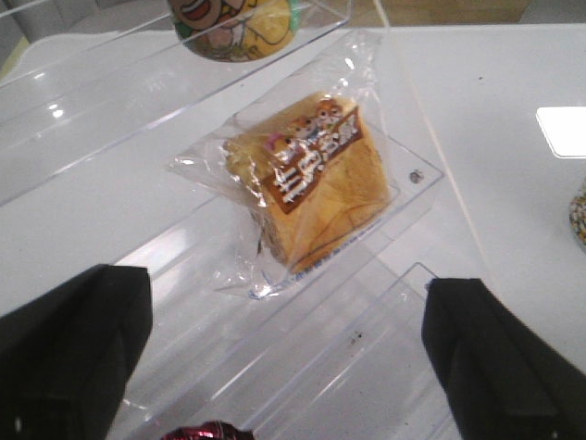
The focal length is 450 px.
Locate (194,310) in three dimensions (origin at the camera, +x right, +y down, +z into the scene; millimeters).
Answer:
(-75, 69, 352)

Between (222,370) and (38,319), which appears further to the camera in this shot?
(222,370)

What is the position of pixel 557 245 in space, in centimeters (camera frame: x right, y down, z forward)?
(22.4, 2.1, 38.8)

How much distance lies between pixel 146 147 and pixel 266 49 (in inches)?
11.28

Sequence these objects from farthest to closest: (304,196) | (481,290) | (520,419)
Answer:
(304,196) > (481,290) > (520,419)

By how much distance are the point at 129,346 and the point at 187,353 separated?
0.254m

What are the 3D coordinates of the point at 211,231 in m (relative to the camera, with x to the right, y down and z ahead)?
(-0.072, 0.010, 0.400)

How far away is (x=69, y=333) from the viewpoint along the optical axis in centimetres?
8.2

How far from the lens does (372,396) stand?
317 mm

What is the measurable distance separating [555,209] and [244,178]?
1.078 feet

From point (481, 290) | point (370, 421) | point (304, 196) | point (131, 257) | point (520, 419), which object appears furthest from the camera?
point (131, 257)

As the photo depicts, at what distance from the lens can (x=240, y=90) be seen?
0.527 metres

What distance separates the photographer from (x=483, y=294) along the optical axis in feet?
0.324

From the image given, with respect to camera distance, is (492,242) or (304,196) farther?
(492,242)

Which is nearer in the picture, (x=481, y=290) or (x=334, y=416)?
(x=481, y=290)

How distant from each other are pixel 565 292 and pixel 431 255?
103mm

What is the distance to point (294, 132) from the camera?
0.210 meters

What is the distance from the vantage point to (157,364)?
1.072 ft

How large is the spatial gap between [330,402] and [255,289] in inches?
4.93

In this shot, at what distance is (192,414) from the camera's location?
307 millimetres

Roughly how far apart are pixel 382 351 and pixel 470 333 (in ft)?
0.860

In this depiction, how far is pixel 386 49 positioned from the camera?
57.0 centimetres

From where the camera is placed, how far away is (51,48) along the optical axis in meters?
0.609
